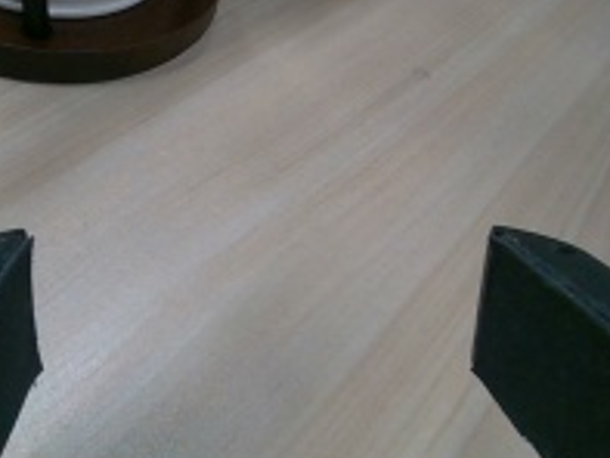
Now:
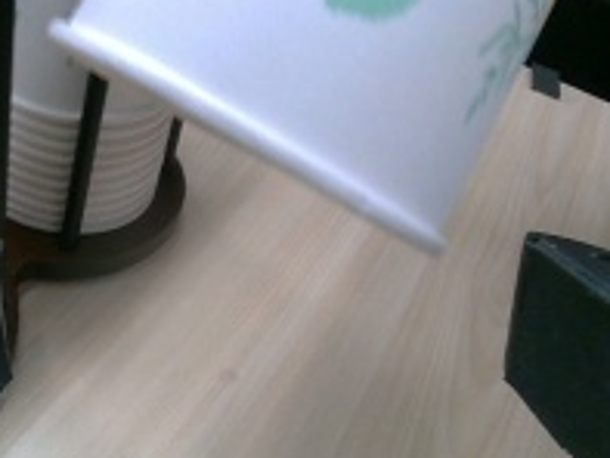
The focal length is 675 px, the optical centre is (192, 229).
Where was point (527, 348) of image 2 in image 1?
on the gripper
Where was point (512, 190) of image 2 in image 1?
out of view
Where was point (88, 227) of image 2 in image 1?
out of view
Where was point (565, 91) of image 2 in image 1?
out of view
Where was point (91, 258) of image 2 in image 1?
out of view
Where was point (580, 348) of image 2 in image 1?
on the gripper
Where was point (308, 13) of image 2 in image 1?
out of view
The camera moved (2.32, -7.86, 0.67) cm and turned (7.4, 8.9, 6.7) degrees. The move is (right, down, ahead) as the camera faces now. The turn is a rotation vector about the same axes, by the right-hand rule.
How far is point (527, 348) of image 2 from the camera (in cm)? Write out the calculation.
Match in image 1: it moves with the camera, so can't triangulate
Estimated depth ~ 9.1 cm
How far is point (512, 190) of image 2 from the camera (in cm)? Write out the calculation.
Match in image 1: out of view, so can't triangulate
Estimated depth ~ 36.9 cm
